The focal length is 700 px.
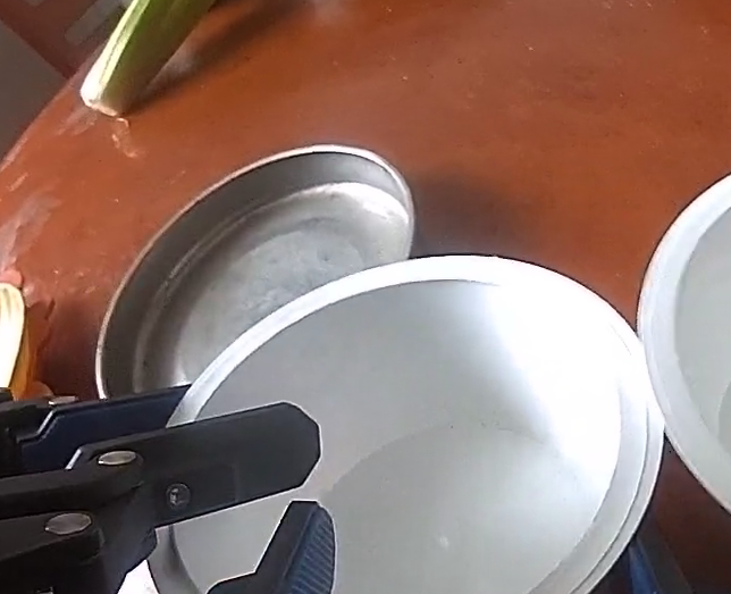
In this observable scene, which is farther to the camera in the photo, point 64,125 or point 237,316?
point 64,125

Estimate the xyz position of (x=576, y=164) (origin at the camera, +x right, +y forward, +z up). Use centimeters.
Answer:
(7.8, 25.1, 5.0)

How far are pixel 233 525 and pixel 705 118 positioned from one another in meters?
0.218

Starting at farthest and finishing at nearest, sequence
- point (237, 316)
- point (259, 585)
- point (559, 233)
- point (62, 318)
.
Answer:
point (62, 318)
point (237, 316)
point (559, 233)
point (259, 585)

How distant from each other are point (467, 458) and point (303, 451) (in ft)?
0.148

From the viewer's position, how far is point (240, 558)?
5.65 inches

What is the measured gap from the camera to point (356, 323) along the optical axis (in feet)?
0.571

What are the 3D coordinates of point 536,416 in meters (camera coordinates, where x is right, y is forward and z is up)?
(0.041, 0.163, -0.029)

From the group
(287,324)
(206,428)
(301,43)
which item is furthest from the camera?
(301,43)

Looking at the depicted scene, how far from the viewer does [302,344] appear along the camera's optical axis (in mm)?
173

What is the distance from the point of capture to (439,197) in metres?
0.270

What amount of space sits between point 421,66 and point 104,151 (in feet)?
0.786

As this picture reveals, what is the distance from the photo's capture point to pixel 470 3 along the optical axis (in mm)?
374

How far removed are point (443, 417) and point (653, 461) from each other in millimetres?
78

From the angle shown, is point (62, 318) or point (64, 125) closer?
point (62, 318)

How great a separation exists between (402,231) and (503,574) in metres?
0.137

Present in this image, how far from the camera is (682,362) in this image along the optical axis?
129 millimetres

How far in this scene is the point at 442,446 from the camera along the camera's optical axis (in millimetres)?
176

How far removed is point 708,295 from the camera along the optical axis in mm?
142

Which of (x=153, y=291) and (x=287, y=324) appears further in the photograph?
(x=153, y=291)

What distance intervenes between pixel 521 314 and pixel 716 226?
0.049 metres

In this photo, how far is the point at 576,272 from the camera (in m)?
0.218

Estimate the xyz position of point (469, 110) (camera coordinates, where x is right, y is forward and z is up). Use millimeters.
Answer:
(44, 301, 83)
